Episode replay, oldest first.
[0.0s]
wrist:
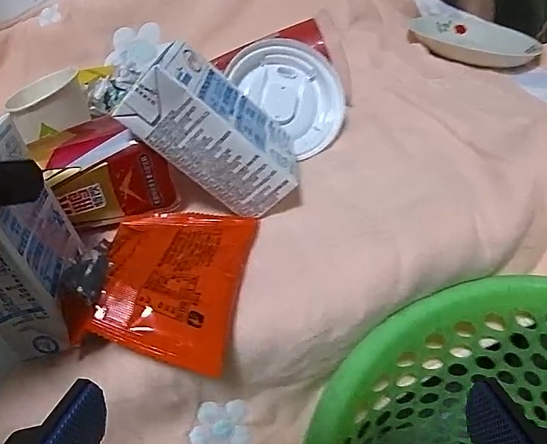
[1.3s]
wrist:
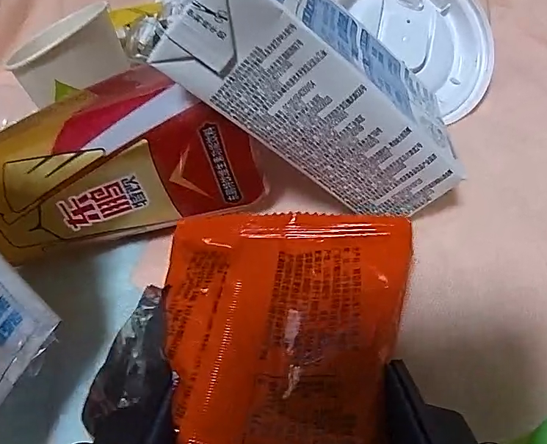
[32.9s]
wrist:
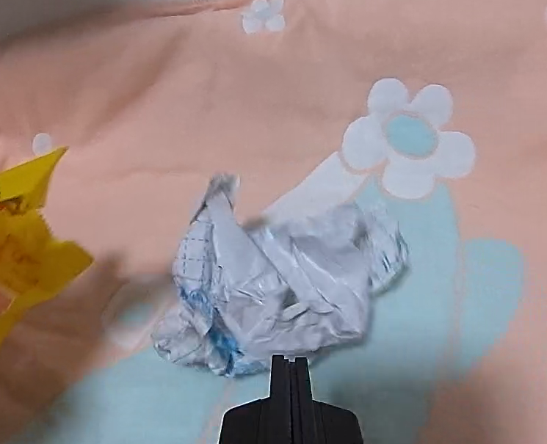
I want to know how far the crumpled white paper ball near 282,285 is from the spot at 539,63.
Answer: They're about 26.8 centimetres apart.
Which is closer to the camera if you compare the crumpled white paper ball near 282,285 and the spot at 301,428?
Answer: It looks like the spot at 301,428 is nearer.
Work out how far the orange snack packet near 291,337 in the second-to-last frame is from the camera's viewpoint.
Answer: I'd say 11.3 centimetres.
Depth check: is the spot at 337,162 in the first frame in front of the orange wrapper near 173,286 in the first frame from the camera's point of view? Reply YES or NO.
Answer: NO
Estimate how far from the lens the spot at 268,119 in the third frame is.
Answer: Roughly 33.6 centimetres from the viewpoint.
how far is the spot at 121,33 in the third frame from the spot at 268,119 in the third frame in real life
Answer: They're about 14.0 centimetres apart.
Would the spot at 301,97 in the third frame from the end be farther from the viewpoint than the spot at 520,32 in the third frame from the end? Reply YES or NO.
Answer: NO
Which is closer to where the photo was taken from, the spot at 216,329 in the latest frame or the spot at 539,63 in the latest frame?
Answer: It's the spot at 216,329 in the latest frame.
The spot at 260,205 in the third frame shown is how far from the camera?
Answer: 31.7 centimetres or so.
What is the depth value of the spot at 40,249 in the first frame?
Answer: 19.0 centimetres.
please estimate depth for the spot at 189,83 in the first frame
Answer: I'd say 23.6 centimetres.
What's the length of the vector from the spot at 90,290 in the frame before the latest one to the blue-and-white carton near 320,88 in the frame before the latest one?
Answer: About 12.7 centimetres.
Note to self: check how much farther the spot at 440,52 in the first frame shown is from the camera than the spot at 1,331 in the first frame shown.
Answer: 30.1 centimetres farther.
